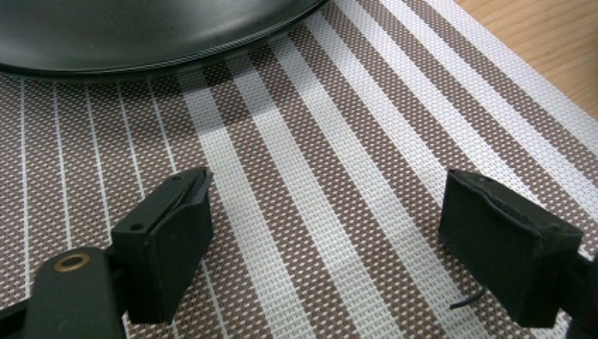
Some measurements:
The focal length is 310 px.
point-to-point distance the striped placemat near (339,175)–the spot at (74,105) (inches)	4.5
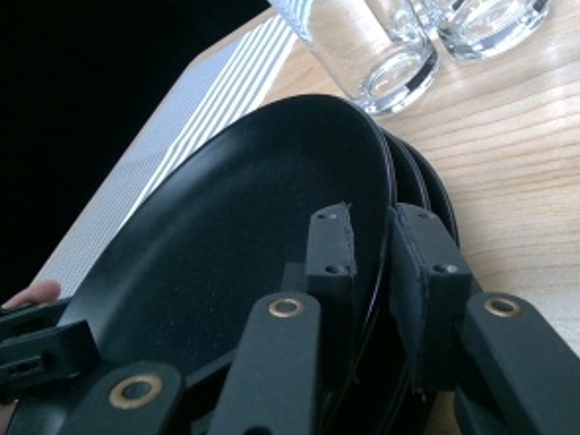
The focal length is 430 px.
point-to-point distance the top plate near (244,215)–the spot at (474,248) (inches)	4.5
